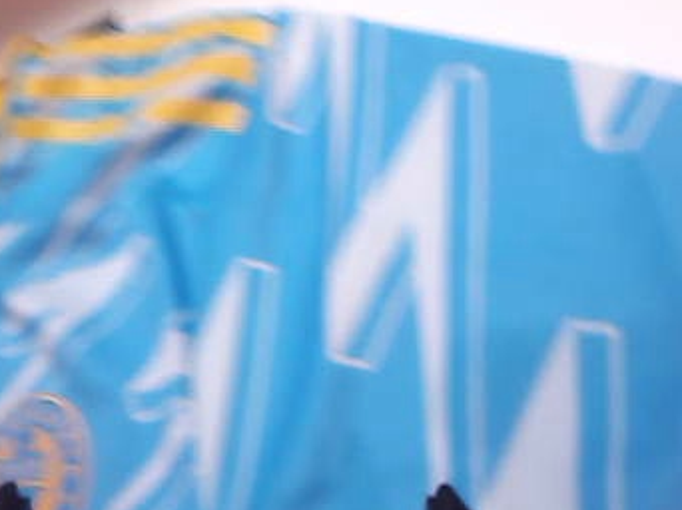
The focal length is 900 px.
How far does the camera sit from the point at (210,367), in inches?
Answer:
Maybe 11.8 in.
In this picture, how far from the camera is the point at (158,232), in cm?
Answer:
Estimated at 33.9 cm.
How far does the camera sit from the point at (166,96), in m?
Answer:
Looks like 0.369 m.
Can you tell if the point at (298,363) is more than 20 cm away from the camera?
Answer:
yes
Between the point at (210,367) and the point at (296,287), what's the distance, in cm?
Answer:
Close to 4.0 cm.
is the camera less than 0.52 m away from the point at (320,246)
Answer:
yes
